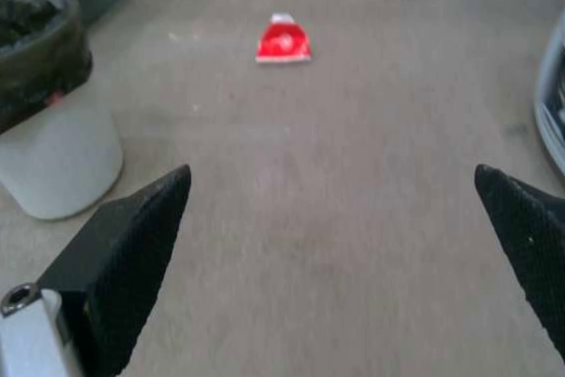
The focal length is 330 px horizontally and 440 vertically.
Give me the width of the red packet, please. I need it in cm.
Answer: 14.4 cm
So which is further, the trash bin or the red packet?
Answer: the red packet
